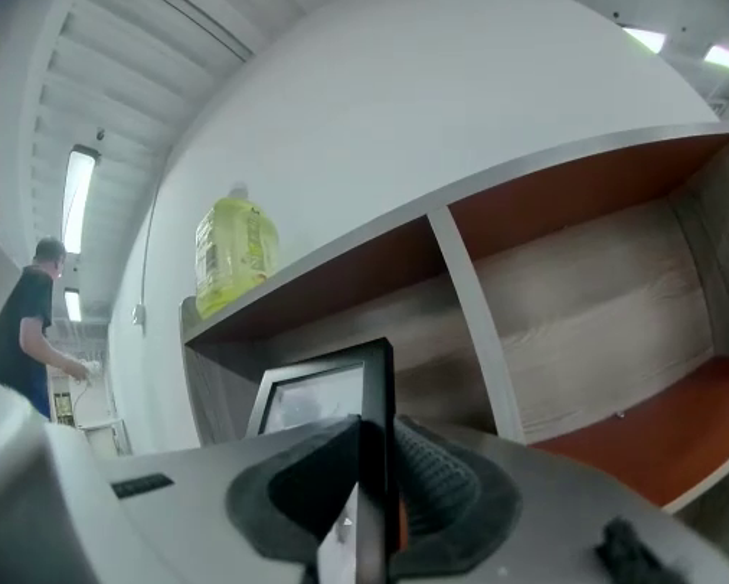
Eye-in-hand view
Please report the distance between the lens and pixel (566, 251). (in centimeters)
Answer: Around 17 centimeters.
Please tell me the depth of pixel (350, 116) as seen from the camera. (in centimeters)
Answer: I'd estimate 33 centimeters.
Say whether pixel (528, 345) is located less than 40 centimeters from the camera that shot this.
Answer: yes
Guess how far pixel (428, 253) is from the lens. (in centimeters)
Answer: That's 16 centimeters.
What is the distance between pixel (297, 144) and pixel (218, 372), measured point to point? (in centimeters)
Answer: I'd say 42 centimeters.
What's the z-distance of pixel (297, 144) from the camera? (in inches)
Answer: It's about 15 inches away.
